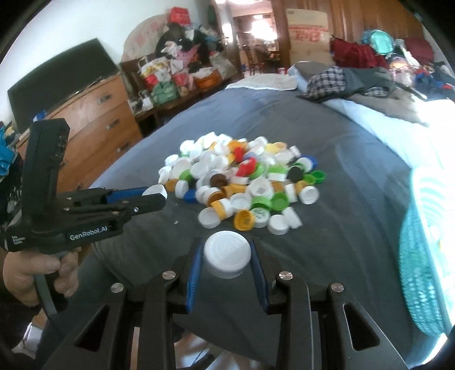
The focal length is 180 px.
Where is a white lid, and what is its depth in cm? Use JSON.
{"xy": [227, 253], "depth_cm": 11.5}
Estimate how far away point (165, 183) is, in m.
0.335
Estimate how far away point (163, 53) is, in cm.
115.3
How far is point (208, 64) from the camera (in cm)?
147.2
